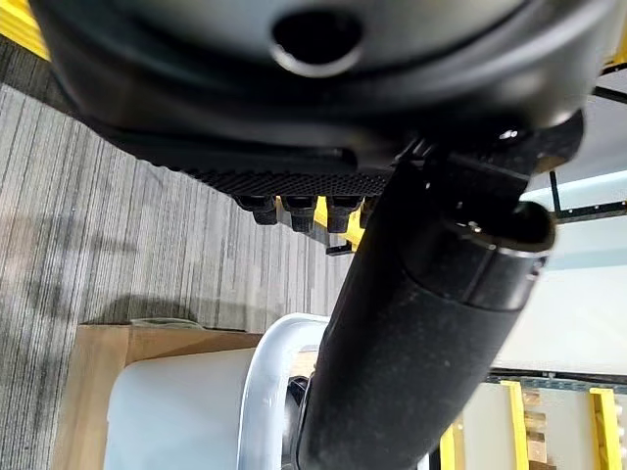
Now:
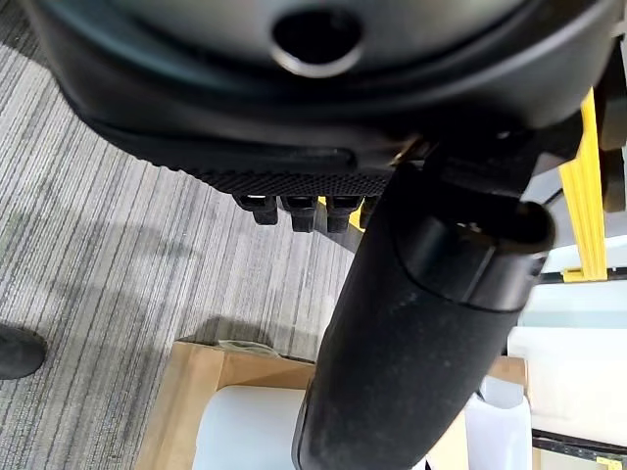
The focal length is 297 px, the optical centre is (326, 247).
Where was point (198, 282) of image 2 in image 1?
[98, 261]
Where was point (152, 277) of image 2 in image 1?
[40, 259]
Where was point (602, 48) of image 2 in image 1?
on the gripper
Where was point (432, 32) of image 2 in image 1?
on the gripper
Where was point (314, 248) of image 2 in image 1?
[234, 217]
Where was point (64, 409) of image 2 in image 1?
out of view
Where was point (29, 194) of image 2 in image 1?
out of view
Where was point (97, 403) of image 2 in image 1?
out of view
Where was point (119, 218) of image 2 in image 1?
out of view
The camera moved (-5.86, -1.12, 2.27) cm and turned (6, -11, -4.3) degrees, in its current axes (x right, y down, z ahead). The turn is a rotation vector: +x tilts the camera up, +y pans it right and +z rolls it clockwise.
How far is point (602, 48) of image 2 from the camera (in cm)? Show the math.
Same point in image 1: it moves with the camera, so can't triangulate
Depth ≈ 4.2 cm
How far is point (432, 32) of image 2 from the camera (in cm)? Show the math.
Same point in image 1: it moves with the camera, so can't triangulate
Depth ≈ 4.1 cm
